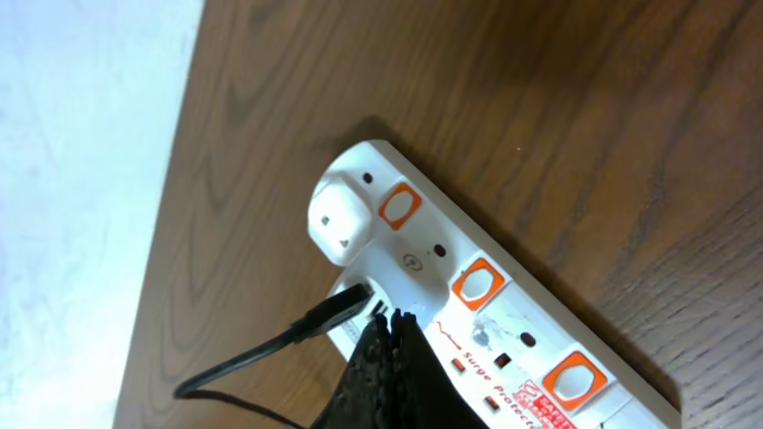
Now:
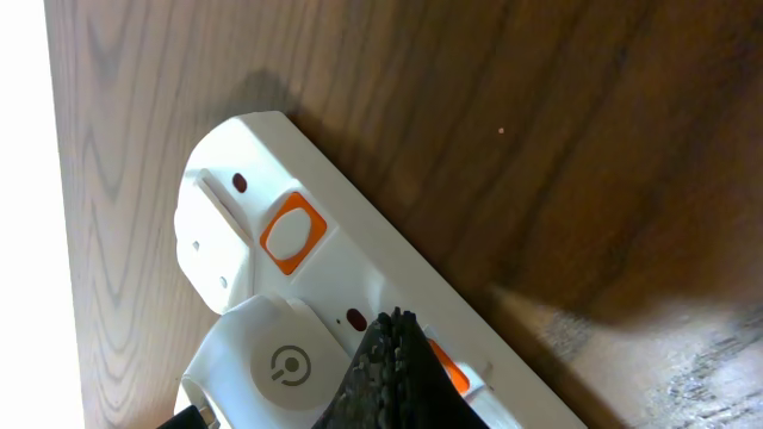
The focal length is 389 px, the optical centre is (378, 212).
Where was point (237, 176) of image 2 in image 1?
[366, 174]
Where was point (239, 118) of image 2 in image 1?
[367, 142]
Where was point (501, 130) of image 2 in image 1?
[518, 148]
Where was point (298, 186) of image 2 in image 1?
[405, 179]
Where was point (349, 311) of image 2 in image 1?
[435, 246]
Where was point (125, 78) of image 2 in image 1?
[256, 121]
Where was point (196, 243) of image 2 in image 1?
[325, 219]
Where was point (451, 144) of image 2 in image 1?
[492, 156]
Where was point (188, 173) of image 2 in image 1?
[328, 174]
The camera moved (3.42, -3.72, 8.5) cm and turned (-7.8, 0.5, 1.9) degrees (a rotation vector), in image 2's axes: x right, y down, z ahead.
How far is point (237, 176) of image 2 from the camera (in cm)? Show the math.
Same point in image 1: (366, 174)
Lens distortion: small
With the camera's turn undone = (366, 174) rotated by (7.8, -0.5, -1.9) degrees = (360, 120)
Disparity in x = 360 - 237 = 123 px
Pixels from centre = 360 - 378 = -18 px
Depth = (focal length × move right - pixels from centre × move ahead) / disparity = (389 × 3.42 - (-18) × 8.5) / 123 = (1330.38 - (-153)) / 123 = 1483.38 / 123 = 12.1 cm
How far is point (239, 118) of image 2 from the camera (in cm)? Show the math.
Same point in image 1: (367, 142)
Lens distortion: small
With the camera's turn undone = (367, 142) rotated by (7.8, -0.5, -1.9) degrees = (360, 86)
Disparity in x = 360 - 239 = 121 px
Pixels from centre = 360 - 378 = -18 px
Depth = (focal length × move right - pixels from centre × move ahead) / disparity = (389 × 3.42 - (-18) × 8.5) / 121 = (1330.38 - (-153)) / 121 = 1483.38 / 121 = 12.3 cm
